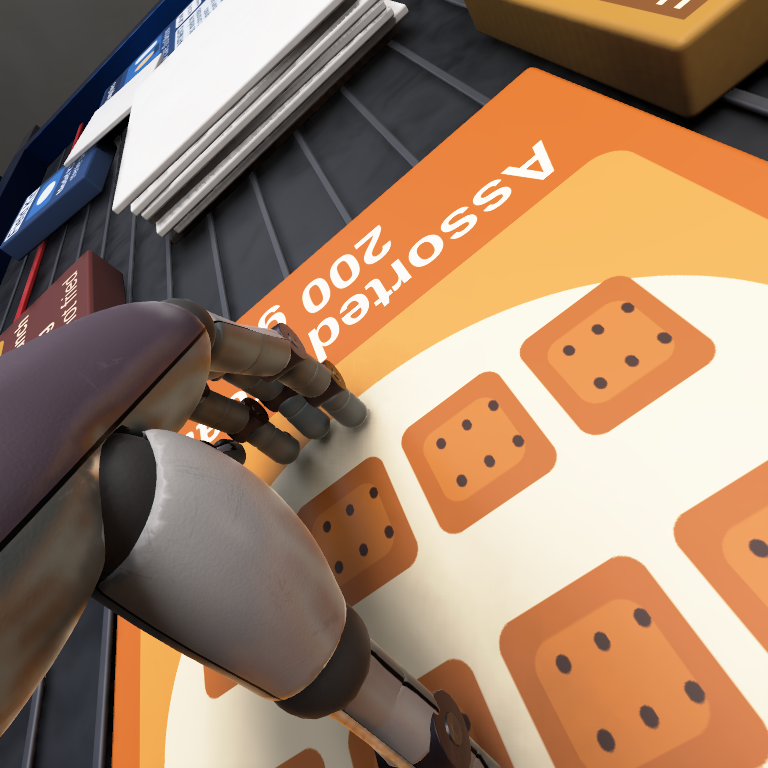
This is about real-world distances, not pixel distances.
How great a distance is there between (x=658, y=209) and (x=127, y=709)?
296 millimetres

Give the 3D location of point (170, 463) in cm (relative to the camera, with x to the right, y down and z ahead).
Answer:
(-3.3, 1.2, 7.9)

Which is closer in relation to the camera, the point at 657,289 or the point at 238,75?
the point at 657,289

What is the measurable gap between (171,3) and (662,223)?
5.642 ft

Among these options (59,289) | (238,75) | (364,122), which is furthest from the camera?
(59,289)

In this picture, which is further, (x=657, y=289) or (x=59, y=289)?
(x=59, y=289)

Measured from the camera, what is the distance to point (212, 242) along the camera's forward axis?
0.551 m

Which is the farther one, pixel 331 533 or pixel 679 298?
pixel 331 533

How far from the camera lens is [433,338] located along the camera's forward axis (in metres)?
0.228

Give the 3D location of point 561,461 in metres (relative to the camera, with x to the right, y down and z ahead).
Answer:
(0.057, 0.025, 0.168)

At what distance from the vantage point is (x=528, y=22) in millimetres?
353

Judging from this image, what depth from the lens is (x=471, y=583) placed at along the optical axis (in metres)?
0.165

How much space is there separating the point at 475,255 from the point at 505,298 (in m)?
0.034

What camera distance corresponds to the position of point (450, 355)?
0.712 ft

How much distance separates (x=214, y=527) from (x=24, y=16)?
3.222m

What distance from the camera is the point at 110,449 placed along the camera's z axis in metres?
0.078

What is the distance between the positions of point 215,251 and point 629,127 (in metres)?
0.419

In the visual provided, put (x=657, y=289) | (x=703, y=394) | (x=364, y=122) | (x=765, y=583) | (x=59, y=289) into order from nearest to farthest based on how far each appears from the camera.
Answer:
(x=765, y=583)
(x=703, y=394)
(x=657, y=289)
(x=364, y=122)
(x=59, y=289)

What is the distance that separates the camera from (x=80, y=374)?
0.081 m

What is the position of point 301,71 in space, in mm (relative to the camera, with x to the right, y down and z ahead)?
(-84, -319, 529)

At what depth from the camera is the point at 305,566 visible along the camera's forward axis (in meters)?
0.092

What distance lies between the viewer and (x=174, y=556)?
0.076 m

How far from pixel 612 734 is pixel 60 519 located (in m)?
0.134
